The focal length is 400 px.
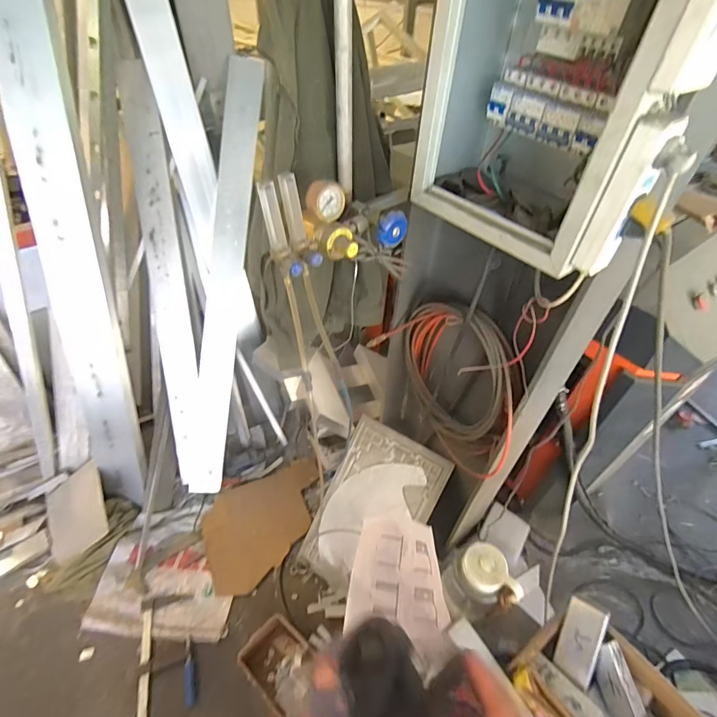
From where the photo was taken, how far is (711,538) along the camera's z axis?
1.504 metres

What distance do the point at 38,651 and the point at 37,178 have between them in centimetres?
138.0

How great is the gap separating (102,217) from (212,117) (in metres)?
0.514

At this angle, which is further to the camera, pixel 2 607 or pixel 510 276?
pixel 2 607

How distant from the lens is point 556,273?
544 millimetres

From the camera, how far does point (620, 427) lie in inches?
43.67

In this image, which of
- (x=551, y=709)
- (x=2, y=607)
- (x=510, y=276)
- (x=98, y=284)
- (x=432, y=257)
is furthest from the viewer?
(x=2, y=607)

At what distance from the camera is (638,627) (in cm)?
131.8

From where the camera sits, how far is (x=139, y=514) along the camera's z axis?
144.1 cm

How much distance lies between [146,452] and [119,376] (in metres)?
0.333

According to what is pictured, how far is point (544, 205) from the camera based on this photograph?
0.677 meters

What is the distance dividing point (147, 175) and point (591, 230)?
4.590 ft

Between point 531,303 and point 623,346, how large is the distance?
46.1cm

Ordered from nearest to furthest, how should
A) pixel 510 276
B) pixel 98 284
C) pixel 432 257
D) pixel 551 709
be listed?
pixel 551 709, pixel 510 276, pixel 432 257, pixel 98 284

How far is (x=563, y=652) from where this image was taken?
611 millimetres

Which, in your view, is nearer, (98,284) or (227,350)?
(98,284)

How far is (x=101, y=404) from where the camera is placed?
131.2 centimetres

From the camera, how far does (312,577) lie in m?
1.383

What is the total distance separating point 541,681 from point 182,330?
139.8cm

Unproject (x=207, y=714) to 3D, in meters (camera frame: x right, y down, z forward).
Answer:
(-0.427, 1.009, 1.125)

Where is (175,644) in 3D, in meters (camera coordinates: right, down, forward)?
(-0.569, 0.887, 1.232)

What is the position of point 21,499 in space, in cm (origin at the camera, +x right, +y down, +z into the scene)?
(-126.0, 52.6, 148.6)

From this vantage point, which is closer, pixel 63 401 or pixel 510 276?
pixel 510 276
